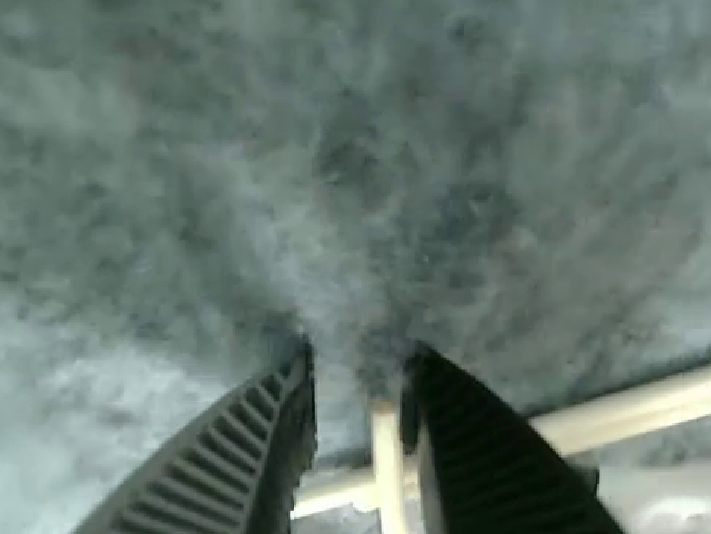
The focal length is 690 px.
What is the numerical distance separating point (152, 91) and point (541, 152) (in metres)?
0.05

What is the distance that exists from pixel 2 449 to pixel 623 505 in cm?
14.1

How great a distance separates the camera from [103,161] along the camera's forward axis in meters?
0.08

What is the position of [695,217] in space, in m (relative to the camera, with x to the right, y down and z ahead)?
(0.057, -0.008, 0.115)

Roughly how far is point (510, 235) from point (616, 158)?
0.02 m

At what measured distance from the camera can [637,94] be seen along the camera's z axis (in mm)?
93

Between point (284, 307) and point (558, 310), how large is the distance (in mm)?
52

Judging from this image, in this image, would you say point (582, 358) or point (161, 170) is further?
point (582, 358)

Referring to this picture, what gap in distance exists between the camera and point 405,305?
0.12m

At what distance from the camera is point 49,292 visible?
9.8 cm

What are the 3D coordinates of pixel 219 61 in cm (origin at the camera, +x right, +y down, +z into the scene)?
(-1.5, -2.2, 7.7)

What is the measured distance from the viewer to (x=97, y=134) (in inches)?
3.19

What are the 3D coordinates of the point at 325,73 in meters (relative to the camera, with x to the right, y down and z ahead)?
(-0.003, -0.022, 0.080)

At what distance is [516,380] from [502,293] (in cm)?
3.1

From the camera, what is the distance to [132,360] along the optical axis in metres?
0.11

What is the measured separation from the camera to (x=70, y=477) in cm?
13.5

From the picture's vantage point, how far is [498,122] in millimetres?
91

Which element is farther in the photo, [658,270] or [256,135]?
[658,270]

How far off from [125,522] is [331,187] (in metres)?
0.05

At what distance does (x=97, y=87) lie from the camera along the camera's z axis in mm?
77
